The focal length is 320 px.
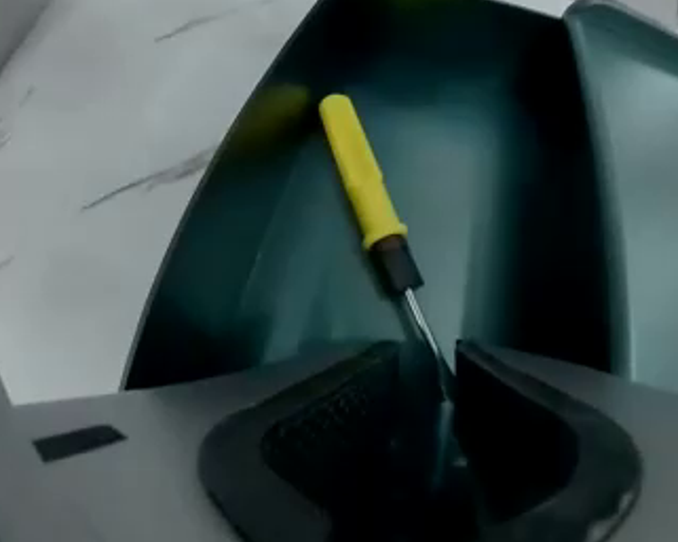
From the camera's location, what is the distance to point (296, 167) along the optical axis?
5.86 inches

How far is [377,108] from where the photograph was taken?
15.3cm

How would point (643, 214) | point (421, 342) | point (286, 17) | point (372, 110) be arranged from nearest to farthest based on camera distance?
1. point (643, 214)
2. point (421, 342)
3. point (372, 110)
4. point (286, 17)

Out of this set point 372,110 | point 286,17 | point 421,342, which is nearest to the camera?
point 421,342

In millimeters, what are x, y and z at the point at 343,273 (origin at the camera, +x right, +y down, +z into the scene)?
(2, 1, 138)

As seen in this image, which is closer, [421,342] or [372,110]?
[421,342]

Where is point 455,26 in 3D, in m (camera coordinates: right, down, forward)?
(0.052, -0.118, 0.117)

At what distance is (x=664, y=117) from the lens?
7.5cm

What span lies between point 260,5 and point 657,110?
25.2cm

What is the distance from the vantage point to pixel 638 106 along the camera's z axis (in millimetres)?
77

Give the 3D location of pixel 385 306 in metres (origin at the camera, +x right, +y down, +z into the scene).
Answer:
(0.019, 0.015, 0.133)

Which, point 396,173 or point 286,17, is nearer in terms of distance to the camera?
point 396,173

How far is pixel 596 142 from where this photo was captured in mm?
78

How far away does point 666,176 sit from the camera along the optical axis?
0.070m

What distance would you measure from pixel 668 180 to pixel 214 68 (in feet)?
0.773

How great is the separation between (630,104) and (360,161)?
0.389 feet

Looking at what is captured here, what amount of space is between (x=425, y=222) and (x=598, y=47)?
11.5 centimetres

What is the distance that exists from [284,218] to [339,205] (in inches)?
0.99

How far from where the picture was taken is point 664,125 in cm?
7.4

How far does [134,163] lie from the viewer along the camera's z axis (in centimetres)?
15.7

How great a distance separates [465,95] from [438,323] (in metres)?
0.123

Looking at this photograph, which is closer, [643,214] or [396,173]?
[643,214]

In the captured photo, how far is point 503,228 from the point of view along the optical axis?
133mm
